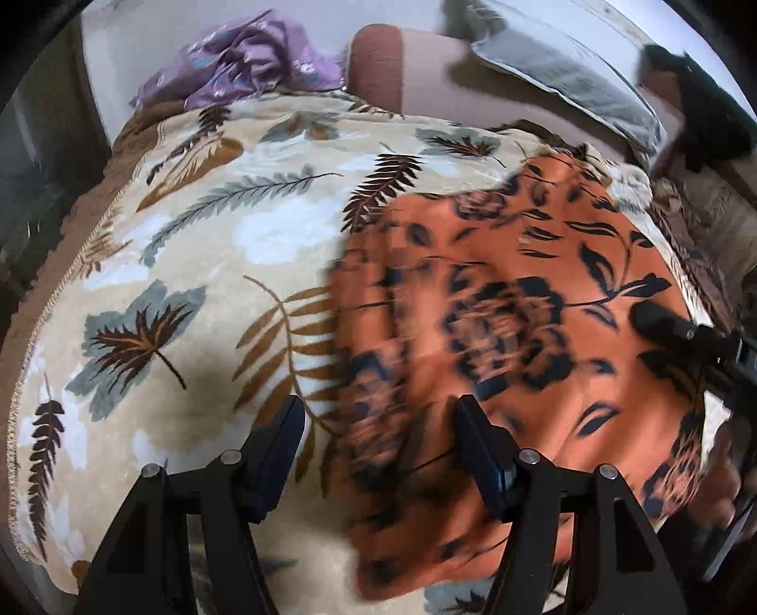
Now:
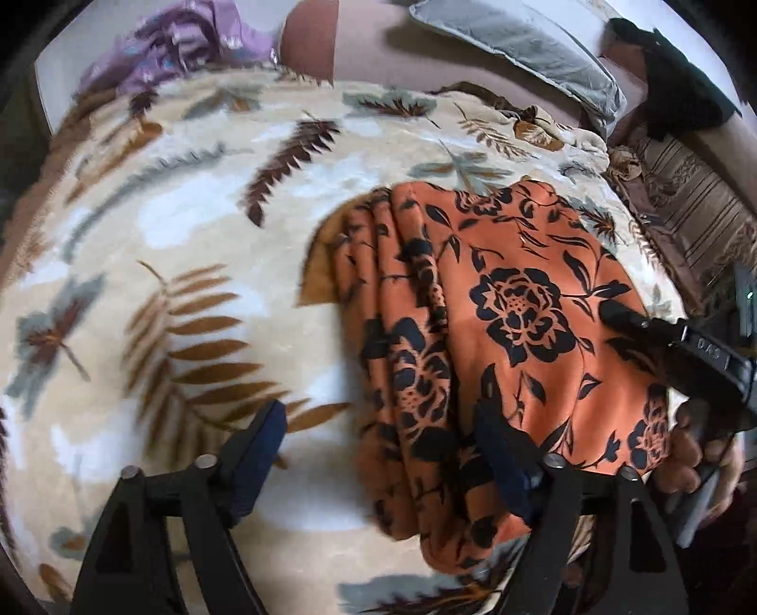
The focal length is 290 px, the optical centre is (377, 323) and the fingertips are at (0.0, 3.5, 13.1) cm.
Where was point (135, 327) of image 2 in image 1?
[248, 343]
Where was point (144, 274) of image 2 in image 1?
[252, 290]
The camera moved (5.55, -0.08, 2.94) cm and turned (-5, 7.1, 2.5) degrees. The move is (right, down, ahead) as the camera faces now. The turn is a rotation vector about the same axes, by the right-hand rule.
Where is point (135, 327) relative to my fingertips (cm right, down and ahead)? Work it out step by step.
Match in image 1: (248, 343)
Lens distortion: too large to triangulate
Depth by eye ≈ 15.6 cm
Right of the camera ≈ -17.6 cm
Down from the camera ≈ 0.3 cm
From the fingertips = (right, down, depth) − fingertips = (-17.6, 0.3, 15.6) − (0.0, 3.5, 13.1) = (-17.6, -3.2, 2.5) cm
If I closed now, would that point be between the fingertips? no
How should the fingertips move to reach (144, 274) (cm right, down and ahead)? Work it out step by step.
Match in image 1: (252, 290)
Lens distortion: too large to triangulate
Depth by eye ≈ 17.5 cm
Right of the camera ≈ -18.8 cm
Down from the camera ≈ -4.0 cm
From the fingertips = (right, down, depth) − fingertips = (-18.8, -4.0, 17.5) − (0.0, 3.5, 13.1) = (-18.8, -7.5, 4.4) cm
If I closed now, would that point be between the fingertips? no
